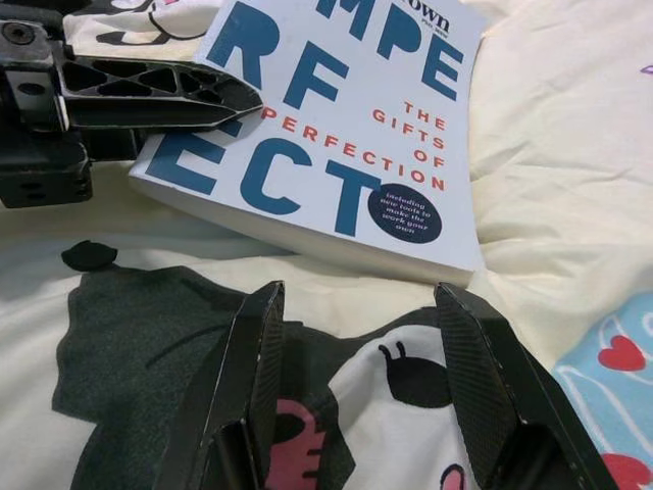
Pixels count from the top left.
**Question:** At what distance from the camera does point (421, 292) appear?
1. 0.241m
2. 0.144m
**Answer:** 2.

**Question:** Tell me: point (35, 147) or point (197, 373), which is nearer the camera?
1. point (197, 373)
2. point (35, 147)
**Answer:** 1.

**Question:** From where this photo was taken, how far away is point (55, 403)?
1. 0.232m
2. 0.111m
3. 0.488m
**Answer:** 2.

